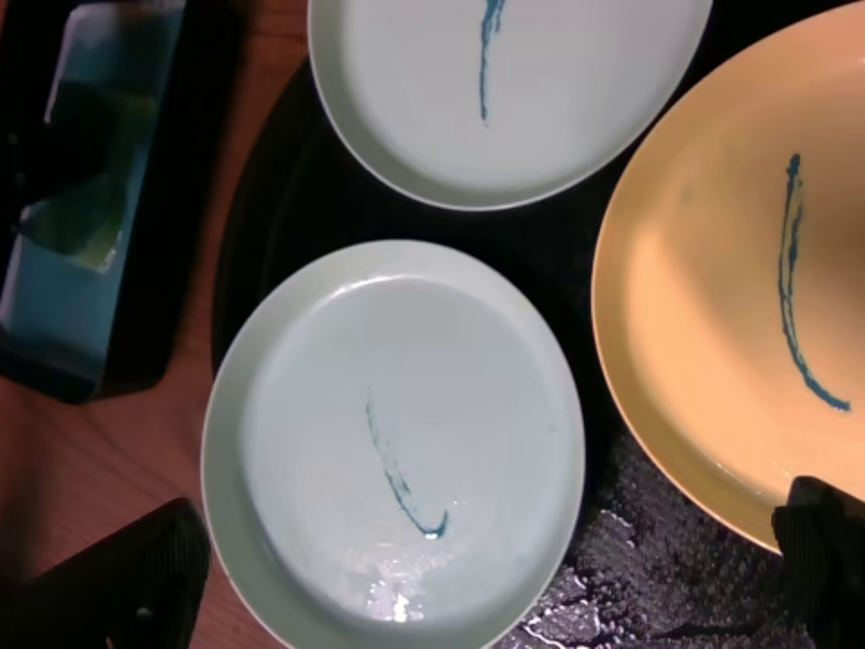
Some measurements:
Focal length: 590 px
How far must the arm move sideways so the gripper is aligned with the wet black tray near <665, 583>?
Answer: 0.07 meters right
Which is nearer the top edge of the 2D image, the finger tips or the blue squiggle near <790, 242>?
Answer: the blue squiggle near <790, 242>
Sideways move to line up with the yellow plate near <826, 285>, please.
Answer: 0.12 meters right
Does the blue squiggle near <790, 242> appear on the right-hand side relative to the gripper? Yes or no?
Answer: yes
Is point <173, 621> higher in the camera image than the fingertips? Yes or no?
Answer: no
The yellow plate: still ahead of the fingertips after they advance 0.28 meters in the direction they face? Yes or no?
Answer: no
